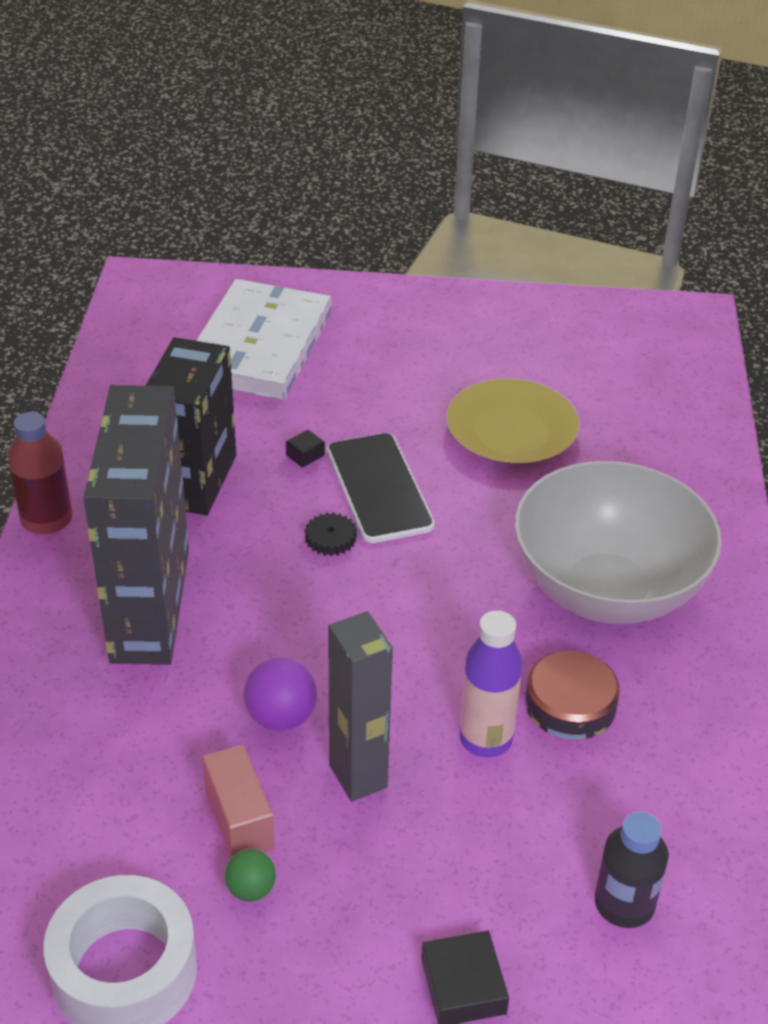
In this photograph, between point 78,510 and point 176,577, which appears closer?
point 176,577

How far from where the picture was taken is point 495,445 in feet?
5.477

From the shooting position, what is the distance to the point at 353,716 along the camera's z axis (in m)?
1.237

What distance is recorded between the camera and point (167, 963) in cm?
114.6

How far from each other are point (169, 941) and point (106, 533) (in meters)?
0.356

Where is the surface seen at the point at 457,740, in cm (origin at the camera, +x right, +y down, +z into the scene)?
(6.7, 20.8, 137.0)

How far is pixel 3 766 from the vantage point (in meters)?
1.338

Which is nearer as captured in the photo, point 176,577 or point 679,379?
point 176,577

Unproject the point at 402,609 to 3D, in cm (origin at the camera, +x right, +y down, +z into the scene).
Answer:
(1.8, 9.6, 148.9)

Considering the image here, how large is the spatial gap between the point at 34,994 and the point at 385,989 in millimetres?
275

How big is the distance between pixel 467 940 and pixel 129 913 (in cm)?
27.1

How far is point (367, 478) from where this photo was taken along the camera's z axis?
161.8 cm

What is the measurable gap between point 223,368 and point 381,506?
8.63 inches

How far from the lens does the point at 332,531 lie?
1559 millimetres

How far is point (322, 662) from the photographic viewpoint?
4.709 feet

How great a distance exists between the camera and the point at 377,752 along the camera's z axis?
1.286m

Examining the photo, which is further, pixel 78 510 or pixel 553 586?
pixel 78 510
